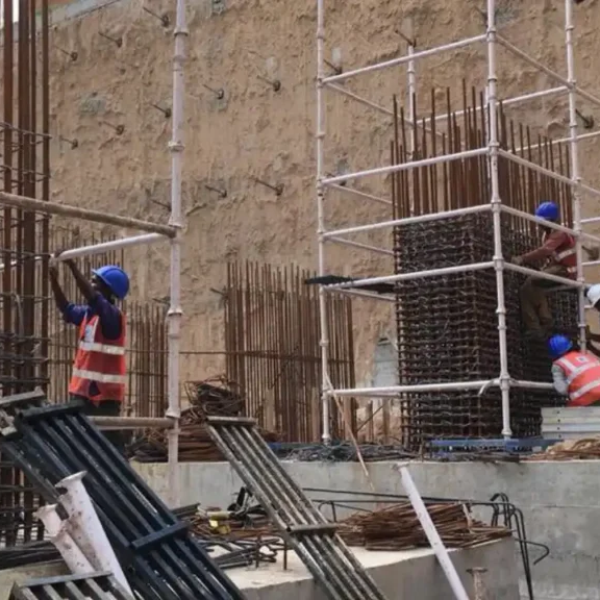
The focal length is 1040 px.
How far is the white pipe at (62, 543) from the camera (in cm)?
395.9
